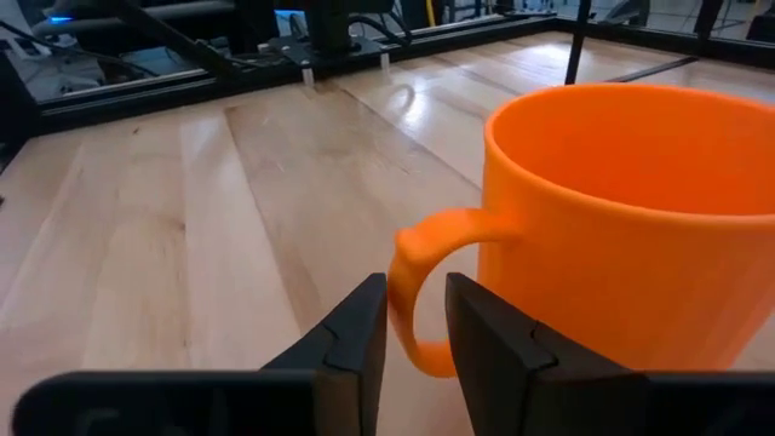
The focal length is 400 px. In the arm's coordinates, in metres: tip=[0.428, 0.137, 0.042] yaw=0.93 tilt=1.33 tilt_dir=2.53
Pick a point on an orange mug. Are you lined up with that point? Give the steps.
Orange mug: pixel (620, 225)
Going straight down, the gripper lands at: (422, 286)
Gap right in the picture: about 0.037 m
Gap up in the picture: about -0.018 m (as if seen from straight overhead; perspective puts the point's pixel above the landing spot)
Picture right, in the arm's axes = (cos(yaw), sin(yaw)) = (cos(0.93), sin(0.93)) = (0.598, 0.802)
Picture up, in the arm's axes = (-sin(yaw), cos(yaw)) = (-0.802, 0.598)
Move = gap right * picture right + gap up * picture up = 0.037 * (0.598, 0.802) + (-0.018) * (-0.802, 0.598) = (0.037, 0.019) m
Target = tip + move = (0.428, 0.137) + (0.037, 0.019) = (0.465, 0.156) m
Distance to move = sqrt(0.037^2 + 0.019^2) = 0.042 m
Lined up (within 0.02 m)? 0.042 >= 0.02, so no
